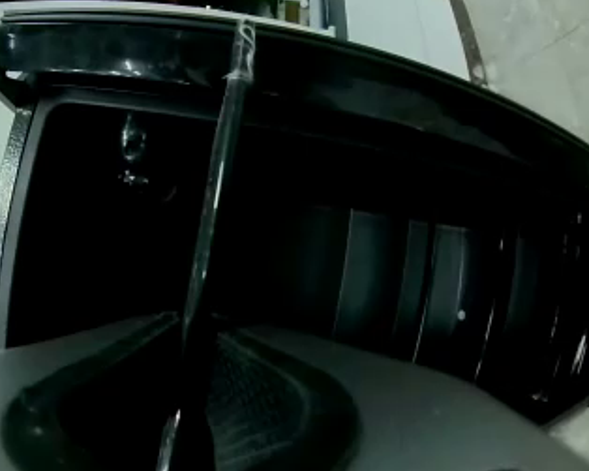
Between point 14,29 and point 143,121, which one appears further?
point 143,121

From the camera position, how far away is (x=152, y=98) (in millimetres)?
176

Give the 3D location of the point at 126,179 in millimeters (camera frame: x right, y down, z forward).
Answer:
(-150, -49, 223)

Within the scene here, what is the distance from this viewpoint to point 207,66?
15.2 cm

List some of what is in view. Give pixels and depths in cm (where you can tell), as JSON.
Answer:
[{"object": "dark fridge", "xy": [368, 250], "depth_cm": 57.8}, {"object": "thin glass shelf", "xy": [212, 212]}]

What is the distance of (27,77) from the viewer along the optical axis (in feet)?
0.43

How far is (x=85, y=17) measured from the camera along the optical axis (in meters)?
0.11

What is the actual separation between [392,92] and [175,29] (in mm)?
151

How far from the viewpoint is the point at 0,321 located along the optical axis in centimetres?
14.5

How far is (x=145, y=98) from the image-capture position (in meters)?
0.17

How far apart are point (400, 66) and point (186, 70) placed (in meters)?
0.14

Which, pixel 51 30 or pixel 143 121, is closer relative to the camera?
pixel 51 30

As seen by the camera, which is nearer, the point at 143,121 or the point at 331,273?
the point at 143,121

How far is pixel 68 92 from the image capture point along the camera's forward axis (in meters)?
0.15

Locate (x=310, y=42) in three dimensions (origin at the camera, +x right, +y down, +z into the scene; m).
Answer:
(0.017, -0.116, 0.156)

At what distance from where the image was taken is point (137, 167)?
222 mm

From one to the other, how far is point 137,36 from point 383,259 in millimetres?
559

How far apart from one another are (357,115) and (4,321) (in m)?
0.32
